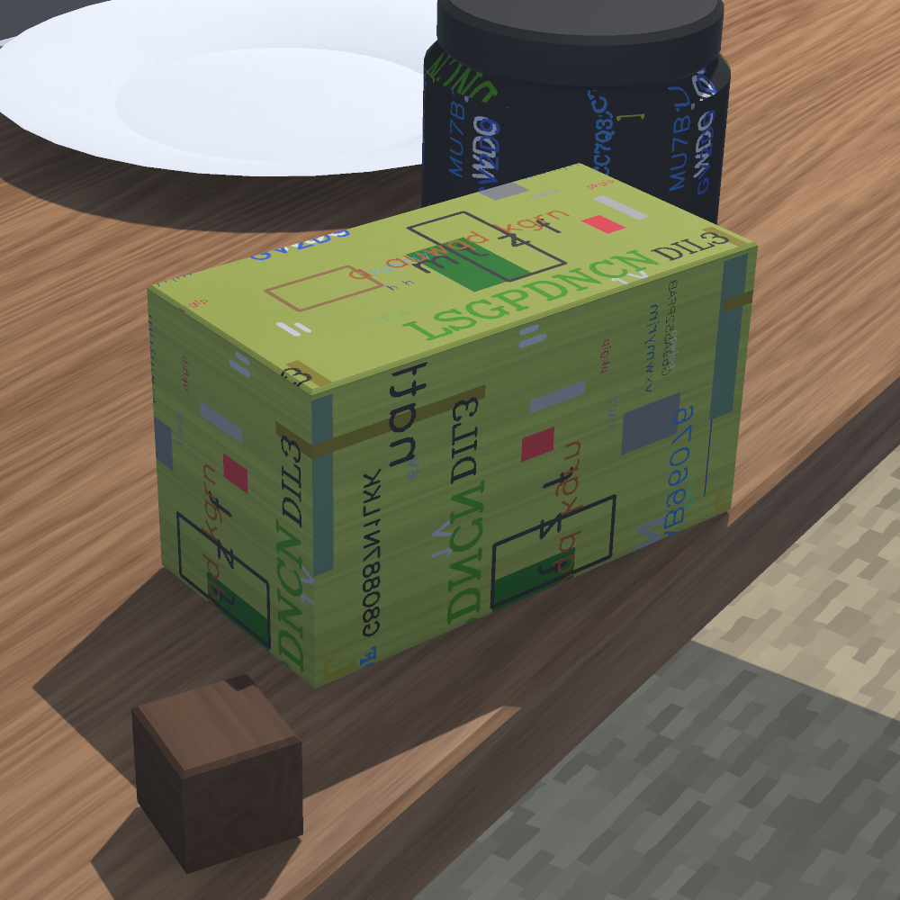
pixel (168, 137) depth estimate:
73.3 centimetres
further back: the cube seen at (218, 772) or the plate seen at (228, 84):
the plate
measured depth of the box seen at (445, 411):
44.4 centimetres
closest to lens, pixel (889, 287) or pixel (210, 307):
pixel (210, 307)
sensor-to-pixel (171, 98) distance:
76.8 centimetres
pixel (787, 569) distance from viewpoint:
195.7 centimetres
